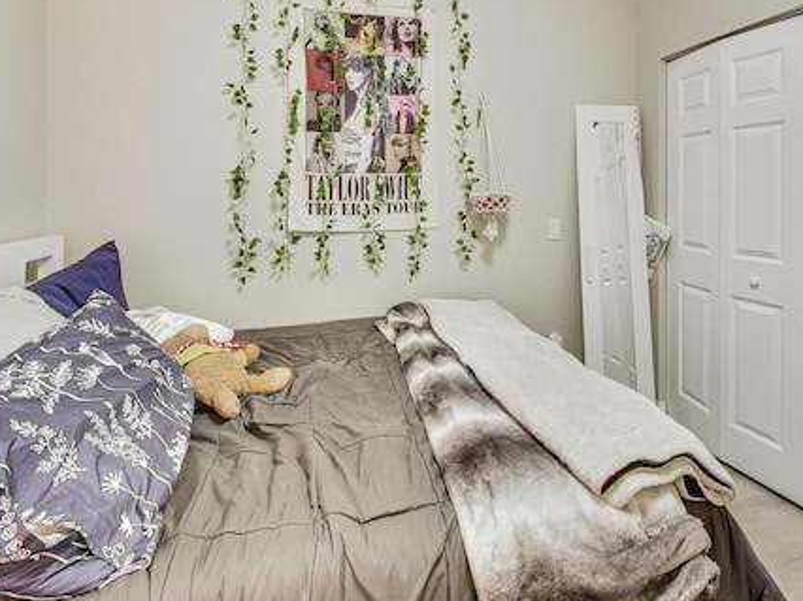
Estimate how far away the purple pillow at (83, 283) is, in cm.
167.5
